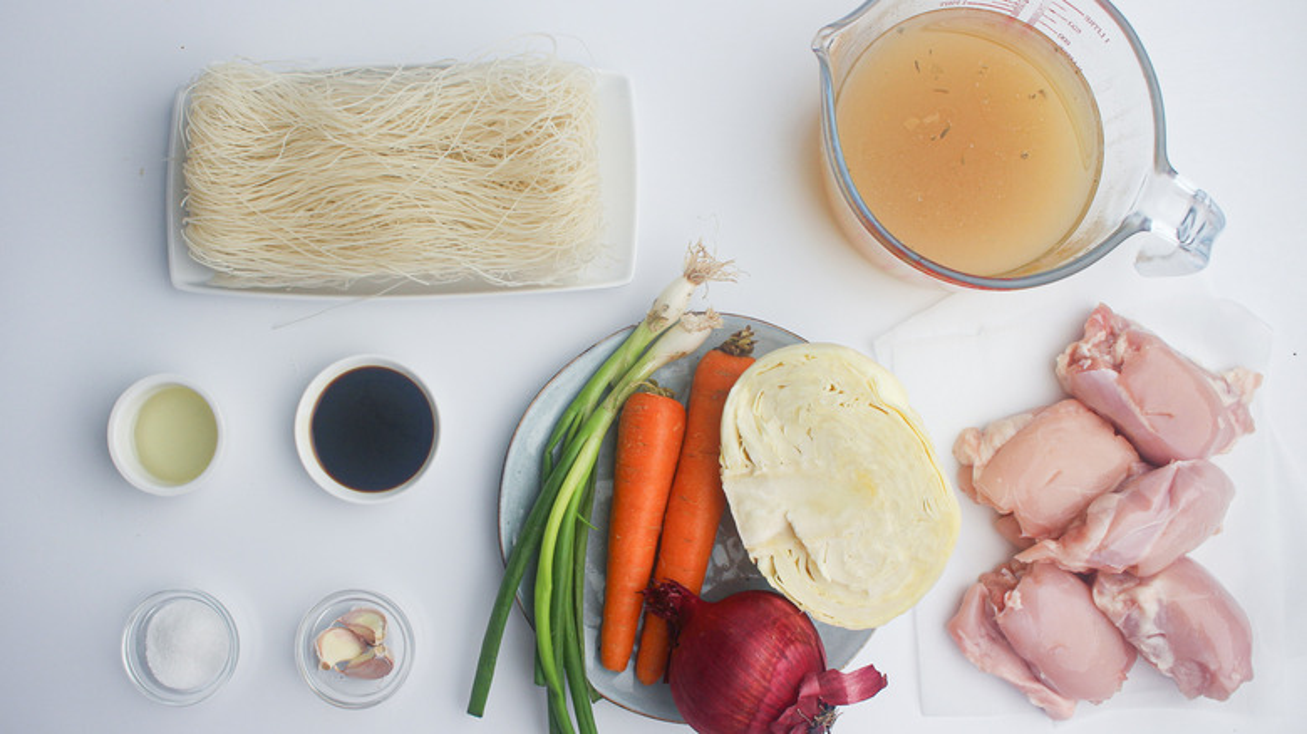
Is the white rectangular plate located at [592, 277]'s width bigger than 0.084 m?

yes

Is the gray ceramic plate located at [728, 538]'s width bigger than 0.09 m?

yes

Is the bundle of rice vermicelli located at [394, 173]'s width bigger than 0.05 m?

yes

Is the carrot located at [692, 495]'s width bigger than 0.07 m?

no

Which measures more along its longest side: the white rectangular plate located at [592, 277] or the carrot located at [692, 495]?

white rectangular plate

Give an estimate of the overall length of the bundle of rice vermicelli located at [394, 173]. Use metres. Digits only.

0.229

